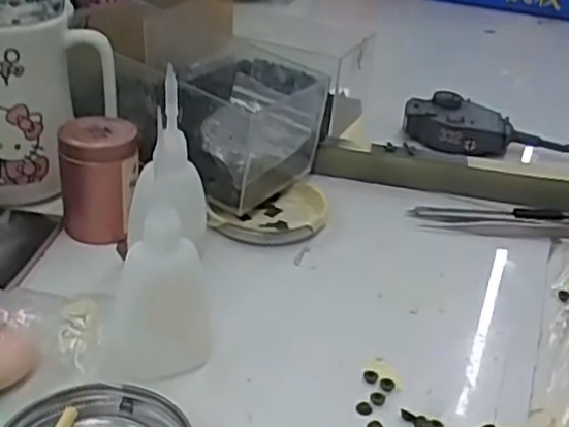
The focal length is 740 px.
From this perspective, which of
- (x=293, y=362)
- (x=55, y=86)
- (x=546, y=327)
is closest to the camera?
(x=293, y=362)

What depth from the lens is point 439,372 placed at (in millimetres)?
366

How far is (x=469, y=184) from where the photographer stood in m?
0.528

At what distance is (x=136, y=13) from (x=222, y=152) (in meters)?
0.197

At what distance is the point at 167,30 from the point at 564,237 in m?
0.355

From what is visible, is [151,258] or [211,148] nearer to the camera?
[151,258]

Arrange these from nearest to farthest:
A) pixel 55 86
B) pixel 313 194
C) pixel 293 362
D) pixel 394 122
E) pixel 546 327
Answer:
pixel 293 362, pixel 546 327, pixel 55 86, pixel 313 194, pixel 394 122

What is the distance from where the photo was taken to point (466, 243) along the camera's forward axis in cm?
47.7

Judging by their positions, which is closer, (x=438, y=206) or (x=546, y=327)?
(x=546, y=327)

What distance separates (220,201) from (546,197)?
22.9cm

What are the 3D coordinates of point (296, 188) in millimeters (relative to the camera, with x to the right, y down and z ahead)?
(9, -17, 510)

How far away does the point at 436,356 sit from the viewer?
0.380 m

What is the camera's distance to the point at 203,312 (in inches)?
13.75

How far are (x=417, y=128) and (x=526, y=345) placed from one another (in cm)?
25.1

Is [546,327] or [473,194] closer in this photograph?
[546,327]

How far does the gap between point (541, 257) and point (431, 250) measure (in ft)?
0.231

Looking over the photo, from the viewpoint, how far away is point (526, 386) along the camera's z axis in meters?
0.367

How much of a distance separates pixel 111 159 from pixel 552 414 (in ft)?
0.874

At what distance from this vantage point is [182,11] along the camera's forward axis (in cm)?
64.0

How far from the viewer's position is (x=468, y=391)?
0.355 metres

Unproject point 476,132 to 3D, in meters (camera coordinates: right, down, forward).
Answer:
(0.152, -0.064, 0.581)

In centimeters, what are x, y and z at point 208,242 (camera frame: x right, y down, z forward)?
(-4.6, 1.7, 44.2)

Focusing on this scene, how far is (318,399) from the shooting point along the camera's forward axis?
346 mm
